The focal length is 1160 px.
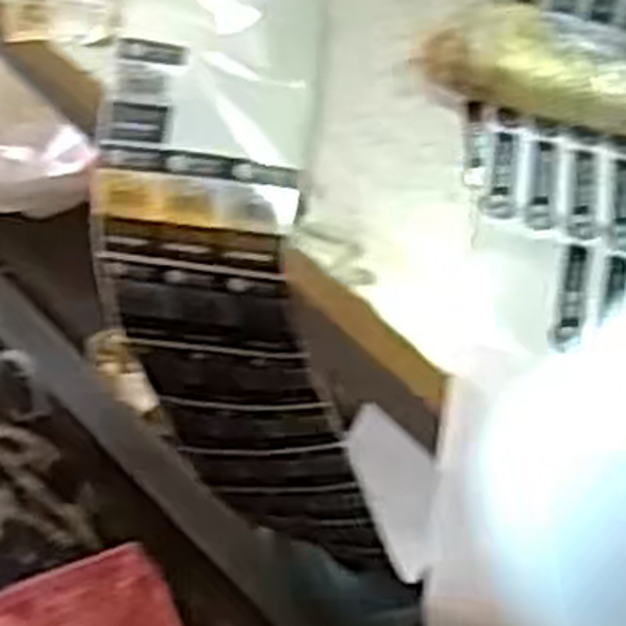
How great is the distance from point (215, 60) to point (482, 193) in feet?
0.475

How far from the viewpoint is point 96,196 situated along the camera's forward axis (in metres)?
0.559

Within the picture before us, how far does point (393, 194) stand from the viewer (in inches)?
21.74

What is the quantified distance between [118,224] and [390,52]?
16.4 cm

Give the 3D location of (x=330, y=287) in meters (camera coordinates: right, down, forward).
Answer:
(0.008, -0.012, 0.531)

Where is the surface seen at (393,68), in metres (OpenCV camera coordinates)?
(0.041, -0.123, 0.585)

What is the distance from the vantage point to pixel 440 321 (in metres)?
0.521

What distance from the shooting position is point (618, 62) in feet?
1.862

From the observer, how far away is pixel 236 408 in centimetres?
65.0

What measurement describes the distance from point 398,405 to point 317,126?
14.1 centimetres

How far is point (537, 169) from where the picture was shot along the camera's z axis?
56.3 centimetres

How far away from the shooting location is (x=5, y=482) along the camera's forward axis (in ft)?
1.626

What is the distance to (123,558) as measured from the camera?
487 mm

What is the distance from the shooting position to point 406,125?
1.875 ft

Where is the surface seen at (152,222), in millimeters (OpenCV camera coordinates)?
(-76, -43, 552)

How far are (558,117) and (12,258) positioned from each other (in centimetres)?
60.8

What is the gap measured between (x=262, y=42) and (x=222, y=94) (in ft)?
0.127

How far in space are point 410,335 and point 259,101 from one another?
5.53 inches
